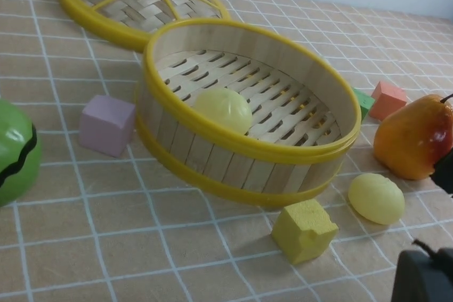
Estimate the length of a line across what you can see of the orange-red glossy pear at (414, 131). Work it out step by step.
True size ≈ 8.7 cm
Opposite edges: (409, 180), (418, 99)
Size in pixels = sqrt((418 - 409)^2 + (180 - 99)^2) = 81 px
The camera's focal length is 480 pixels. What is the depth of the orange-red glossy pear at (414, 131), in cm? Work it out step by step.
Distance = focal length * true size / size in pixels = 480 * 8.7 / 81 = 51.6 cm
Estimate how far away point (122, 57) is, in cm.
55.1
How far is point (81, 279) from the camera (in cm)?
32.5
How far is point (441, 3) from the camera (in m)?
1.099
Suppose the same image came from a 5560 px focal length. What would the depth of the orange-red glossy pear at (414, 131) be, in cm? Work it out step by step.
Distance = focal length * true size / size in pixels = 5560 * 8.7 / 81 = 597.2 cm
